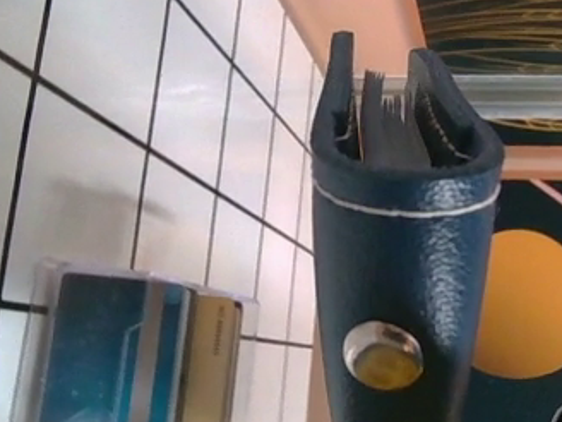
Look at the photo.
[request] The spot at pixel (516, 139) is how far from the camera? Reply in plain English.
[reply] 82.8 cm or so.
[request] How far does the spot at pixel (532, 54) lie from the point of view of this shot? Reply in plain English.
[reply] Looks like 74.6 cm.
[request] Find the depth of the spot at pixel (441, 6). Reply in plain English.
[reply] That's 67.1 cm.
[request] i need the depth for the spot at pixel (203, 192)
Reply in plain English.
[reply] Maybe 48.2 cm.
[request] From where this photo was taken, how far away is the spot at pixel (300, 340)? Reply in plain English.
[reply] The camera is 71.7 cm from the spot at pixel (300, 340).
